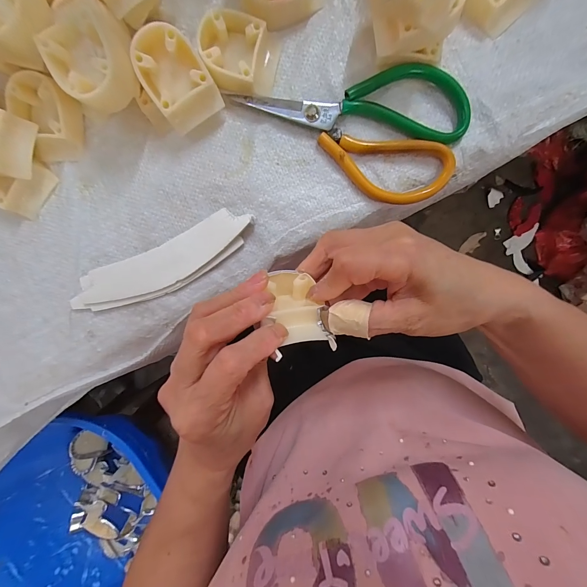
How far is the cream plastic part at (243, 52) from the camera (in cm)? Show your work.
Edges: (237, 10), (237, 94)
True size: about 6.6 cm
Apparent size = 94 - 10 = 84 px
Focal length: about 300 px
Distance = focal length * true size / apparent size = 300 * 6.6 / 84 = 23.6 cm
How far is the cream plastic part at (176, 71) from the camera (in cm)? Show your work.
Edges: (141, 28), (204, 121)
True size: about 8.6 cm
Apparent size = sqrt((204 - 141)^2 + (121 - 28)^2) = 112 px
Distance = focal length * true size / apparent size = 300 * 8.6 / 112 = 23.0 cm
